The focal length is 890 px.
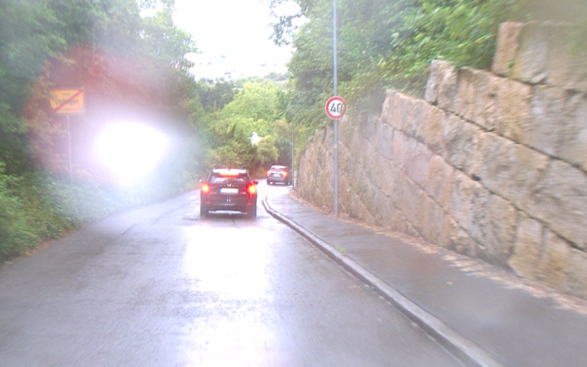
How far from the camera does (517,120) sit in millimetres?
11056

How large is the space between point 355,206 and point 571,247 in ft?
45.0

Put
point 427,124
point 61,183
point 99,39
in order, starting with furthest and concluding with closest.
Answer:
point 99,39 > point 61,183 > point 427,124

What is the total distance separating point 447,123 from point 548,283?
533cm

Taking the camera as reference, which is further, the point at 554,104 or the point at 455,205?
the point at 455,205

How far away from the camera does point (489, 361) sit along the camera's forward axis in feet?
21.6

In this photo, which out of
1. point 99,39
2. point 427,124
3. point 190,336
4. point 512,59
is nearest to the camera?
point 190,336

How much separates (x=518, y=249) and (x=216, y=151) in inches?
2618

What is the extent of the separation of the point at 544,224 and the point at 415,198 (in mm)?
6588

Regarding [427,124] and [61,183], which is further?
[61,183]

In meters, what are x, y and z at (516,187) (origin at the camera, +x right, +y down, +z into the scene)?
(2.72, 0.04, 11.09)

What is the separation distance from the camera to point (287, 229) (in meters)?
20.8

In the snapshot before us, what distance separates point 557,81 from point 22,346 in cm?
629

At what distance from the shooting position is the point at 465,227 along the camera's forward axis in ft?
43.3

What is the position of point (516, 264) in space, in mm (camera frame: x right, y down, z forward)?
(2707, 930, 11038)

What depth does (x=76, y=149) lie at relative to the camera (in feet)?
93.9

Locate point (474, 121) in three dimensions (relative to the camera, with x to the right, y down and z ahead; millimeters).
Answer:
(2591, -850, 12905)

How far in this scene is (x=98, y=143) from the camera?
2758cm

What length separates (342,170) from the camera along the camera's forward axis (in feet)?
86.5

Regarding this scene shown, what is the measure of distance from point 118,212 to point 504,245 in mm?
17143

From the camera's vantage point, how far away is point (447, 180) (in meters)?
14.4

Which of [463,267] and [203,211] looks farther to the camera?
[203,211]

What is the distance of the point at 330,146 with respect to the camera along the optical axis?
29.6m
